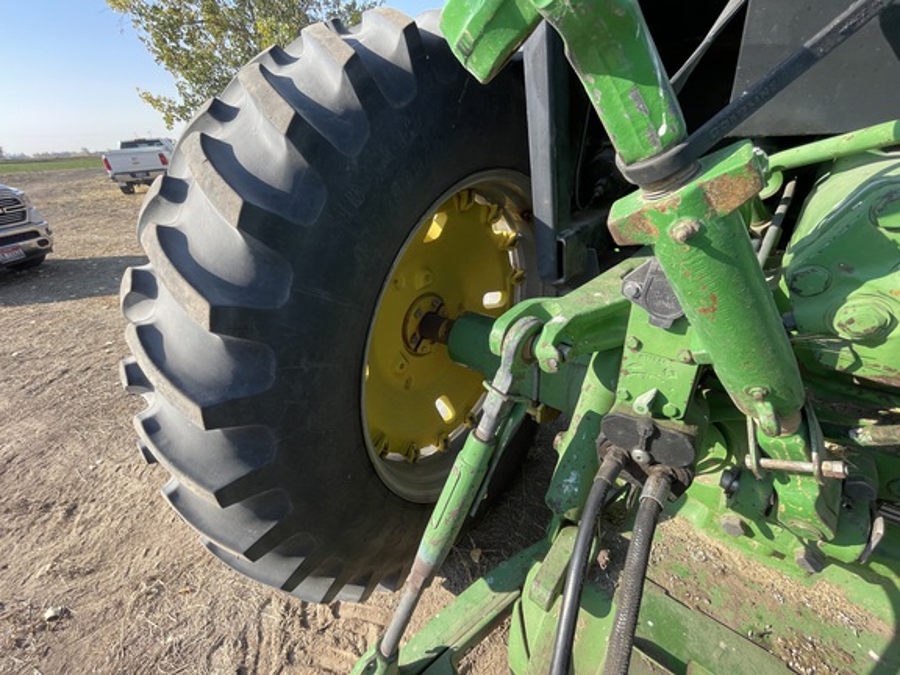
1. camera to the large tractor tire at (324,300) distance pls
[A] 460 centimetres
[B] 189 centimetres
[C] 295 centimetres
B
2. Give me the longest visible dimension of the large tractor tire at (324,300).
[A] 169 centimetres
[B] 264 centimetres
A
